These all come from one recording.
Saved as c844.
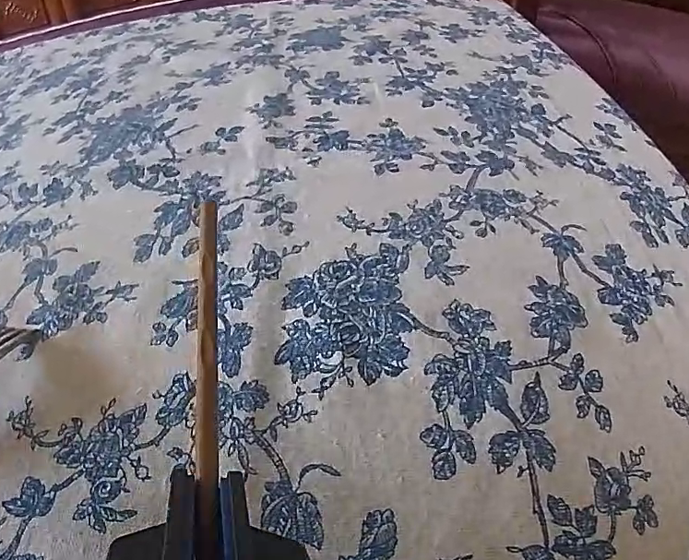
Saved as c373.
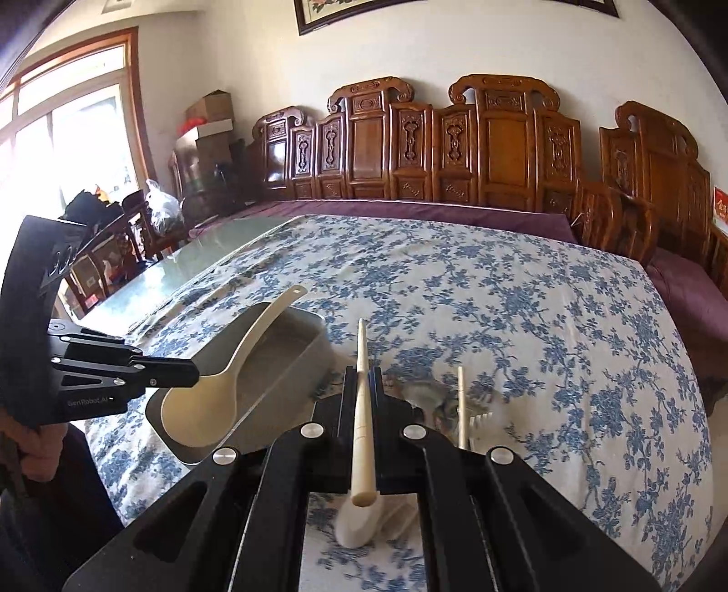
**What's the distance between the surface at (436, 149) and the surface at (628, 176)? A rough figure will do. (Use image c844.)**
It's about 4 in.

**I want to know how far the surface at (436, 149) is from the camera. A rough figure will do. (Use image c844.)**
Around 12 in.

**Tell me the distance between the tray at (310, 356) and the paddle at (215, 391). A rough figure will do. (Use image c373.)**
4 in or so.

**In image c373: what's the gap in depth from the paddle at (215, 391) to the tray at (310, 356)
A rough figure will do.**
The gap is 3 in.

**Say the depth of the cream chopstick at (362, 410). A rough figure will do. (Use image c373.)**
Maybe 4 in.

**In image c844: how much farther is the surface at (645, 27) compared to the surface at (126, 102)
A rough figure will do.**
The gap is 18 in.

